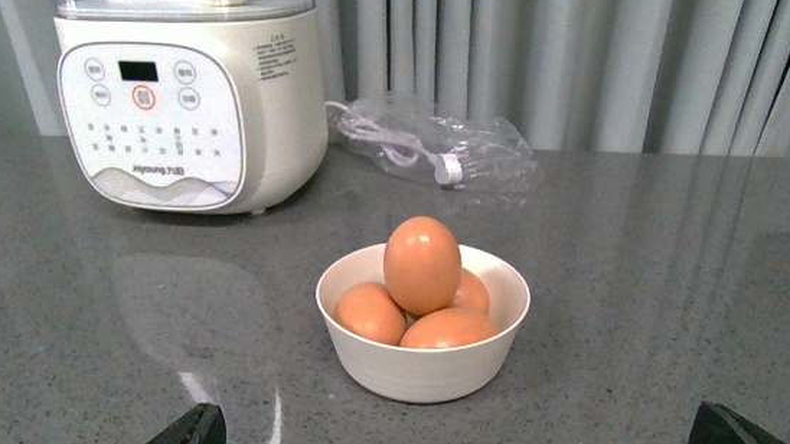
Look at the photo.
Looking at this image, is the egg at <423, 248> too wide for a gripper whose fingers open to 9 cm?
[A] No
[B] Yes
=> A
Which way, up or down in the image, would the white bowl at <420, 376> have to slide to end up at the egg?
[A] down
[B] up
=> B
